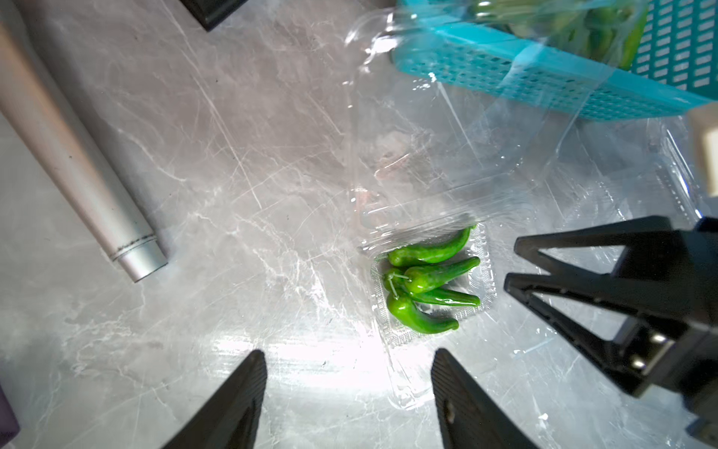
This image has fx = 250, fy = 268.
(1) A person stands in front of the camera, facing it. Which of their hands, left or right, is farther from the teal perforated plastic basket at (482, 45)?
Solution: right
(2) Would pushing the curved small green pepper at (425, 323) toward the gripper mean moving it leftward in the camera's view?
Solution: yes
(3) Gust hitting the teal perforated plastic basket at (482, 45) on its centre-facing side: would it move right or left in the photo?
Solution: right
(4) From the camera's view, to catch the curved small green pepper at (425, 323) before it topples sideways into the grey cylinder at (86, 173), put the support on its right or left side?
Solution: left
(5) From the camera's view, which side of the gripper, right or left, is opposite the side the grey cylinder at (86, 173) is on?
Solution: right
